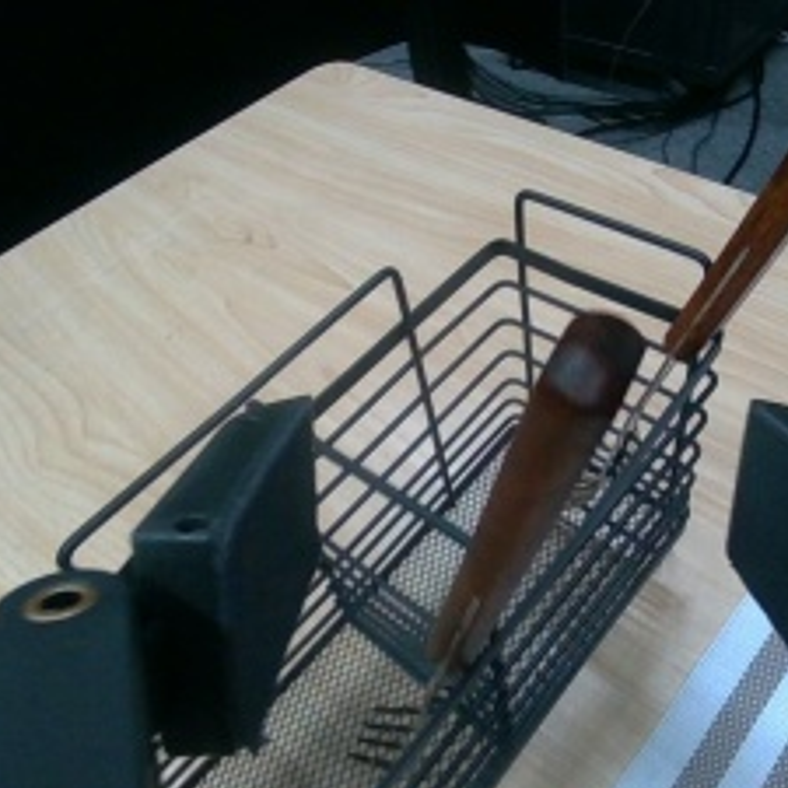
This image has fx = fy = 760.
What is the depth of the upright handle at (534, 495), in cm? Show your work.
Physical size ≈ 1.0 cm
Endpoints: (496, 476), (562, 509)
Apparent size = sqrt((562 - 496)^2 + (509 - 476)^2) = 74 px
Distance = focal length * physical size / apparent size = 760 * 1.0 / 74 = 10.3 cm
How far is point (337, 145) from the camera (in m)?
0.550
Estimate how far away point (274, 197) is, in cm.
51.5
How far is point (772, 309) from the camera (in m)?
0.387
